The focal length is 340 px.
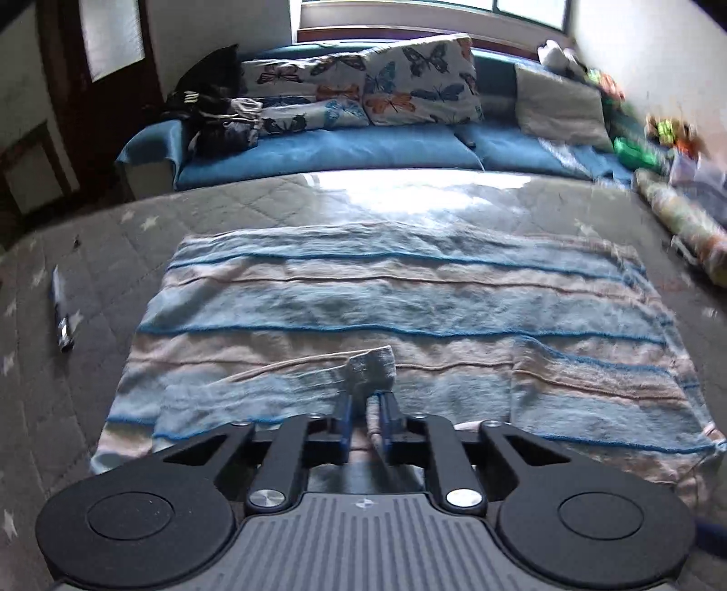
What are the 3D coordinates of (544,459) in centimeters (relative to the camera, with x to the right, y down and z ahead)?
(4.6, 3.7, 7.4)

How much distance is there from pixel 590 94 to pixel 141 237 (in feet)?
7.169

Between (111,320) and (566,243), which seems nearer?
(111,320)

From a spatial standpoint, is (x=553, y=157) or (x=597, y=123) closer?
(x=553, y=157)

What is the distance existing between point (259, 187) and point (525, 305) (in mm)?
269

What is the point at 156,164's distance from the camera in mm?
916

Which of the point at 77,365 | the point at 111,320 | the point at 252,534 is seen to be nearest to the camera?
the point at 252,534

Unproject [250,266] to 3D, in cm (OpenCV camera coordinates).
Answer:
(-8.2, -3.7, 22.8)

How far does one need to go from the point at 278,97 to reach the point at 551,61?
1.579 m

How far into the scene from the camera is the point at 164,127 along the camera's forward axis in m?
0.916

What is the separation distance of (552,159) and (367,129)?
0.804 meters

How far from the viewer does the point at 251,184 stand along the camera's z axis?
1.044 ft

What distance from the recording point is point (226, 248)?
0.243 metres

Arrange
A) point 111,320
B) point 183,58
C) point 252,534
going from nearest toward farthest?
point 252,534, point 111,320, point 183,58

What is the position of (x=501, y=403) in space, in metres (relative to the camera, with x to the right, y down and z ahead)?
(0.074, 0.046, 0.170)

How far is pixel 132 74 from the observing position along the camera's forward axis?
4.035ft

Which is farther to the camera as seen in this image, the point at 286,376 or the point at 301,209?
the point at 301,209

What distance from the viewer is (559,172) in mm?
1122

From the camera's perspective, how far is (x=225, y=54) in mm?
1139

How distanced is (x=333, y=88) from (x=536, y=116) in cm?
105.1

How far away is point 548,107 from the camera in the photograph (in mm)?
1352

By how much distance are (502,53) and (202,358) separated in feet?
7.262

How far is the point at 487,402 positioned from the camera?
0.559ft
